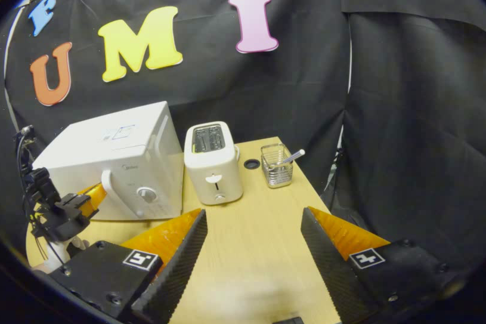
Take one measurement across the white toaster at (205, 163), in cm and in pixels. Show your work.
Real size ≈ 12.3 cm
Edges: (186, 165), (237, 160)
Apparent size = √((237 - 186)² + (165 - 160)²) = 51 px
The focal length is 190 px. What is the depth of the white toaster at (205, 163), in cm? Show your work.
Depth = focal length × real size / apparent size = 190 × 12.3 / 51 = 45.8 cm
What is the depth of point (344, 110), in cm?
88.7
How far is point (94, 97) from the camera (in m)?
0.635
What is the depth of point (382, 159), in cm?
68.0
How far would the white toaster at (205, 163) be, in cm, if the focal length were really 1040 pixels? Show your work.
Depth = focal length × real size / apparent size = 1040 × 12.3 / 51 = 250.8 cm
